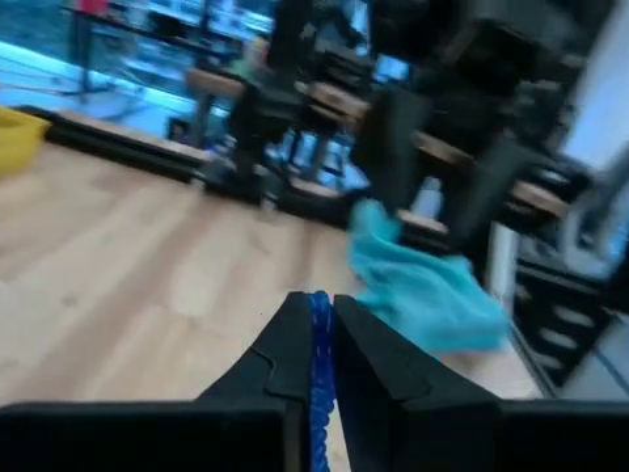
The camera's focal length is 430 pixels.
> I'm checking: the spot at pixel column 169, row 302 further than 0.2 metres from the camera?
Yes.
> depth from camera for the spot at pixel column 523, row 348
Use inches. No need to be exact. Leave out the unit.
19
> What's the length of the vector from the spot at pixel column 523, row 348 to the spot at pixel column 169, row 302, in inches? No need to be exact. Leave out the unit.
15
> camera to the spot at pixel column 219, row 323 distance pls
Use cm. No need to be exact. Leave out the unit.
36
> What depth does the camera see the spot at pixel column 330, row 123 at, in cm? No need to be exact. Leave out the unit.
28
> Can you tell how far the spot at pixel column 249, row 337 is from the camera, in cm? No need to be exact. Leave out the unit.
35
